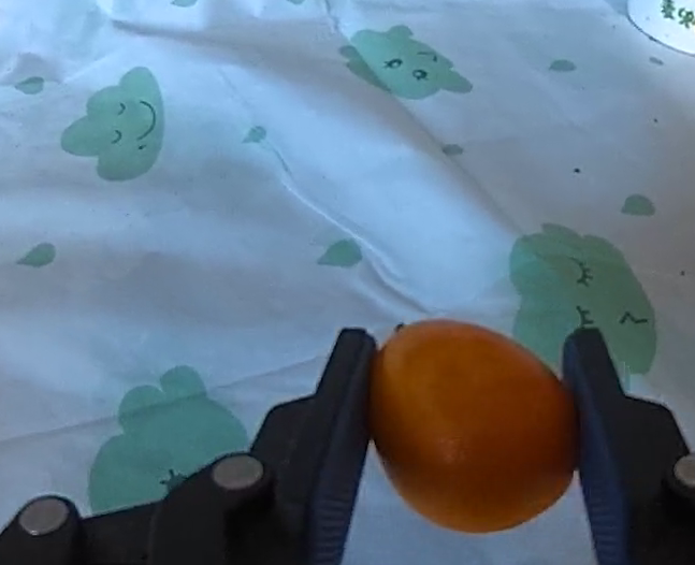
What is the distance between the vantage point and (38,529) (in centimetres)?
7.5

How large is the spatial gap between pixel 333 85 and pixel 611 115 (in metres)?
0.116

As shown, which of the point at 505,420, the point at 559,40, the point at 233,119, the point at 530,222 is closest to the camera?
the point at 505,420

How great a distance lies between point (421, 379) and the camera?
106mm

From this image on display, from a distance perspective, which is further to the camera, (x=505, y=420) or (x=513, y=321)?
(x=513, y=321)

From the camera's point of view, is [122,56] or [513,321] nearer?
[513,321]

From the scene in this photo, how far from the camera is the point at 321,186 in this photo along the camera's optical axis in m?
0.220

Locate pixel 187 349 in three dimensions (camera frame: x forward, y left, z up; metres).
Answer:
(0.179, 0.045, -0.019)

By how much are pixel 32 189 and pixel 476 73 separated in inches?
7.44

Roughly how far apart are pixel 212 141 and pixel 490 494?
0.179 meters

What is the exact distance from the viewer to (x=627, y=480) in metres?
0.078

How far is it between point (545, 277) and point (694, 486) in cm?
11.2

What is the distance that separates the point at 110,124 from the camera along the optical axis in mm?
250

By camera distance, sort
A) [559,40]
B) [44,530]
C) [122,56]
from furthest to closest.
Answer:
1. [559,40]
2. [122,56]
3. [44,530]

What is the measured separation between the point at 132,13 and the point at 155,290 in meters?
0.172

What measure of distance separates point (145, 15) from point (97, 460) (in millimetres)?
224

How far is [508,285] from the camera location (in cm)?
18.3

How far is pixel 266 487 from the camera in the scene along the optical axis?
83 millimetres

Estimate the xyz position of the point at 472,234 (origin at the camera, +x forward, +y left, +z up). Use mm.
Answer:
(194, -37, 14)

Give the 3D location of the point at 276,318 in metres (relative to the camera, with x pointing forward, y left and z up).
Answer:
(0.186, 0.020, -0.010)

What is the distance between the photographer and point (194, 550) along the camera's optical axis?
7.2 centimetres

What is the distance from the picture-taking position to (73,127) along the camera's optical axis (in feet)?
0.822
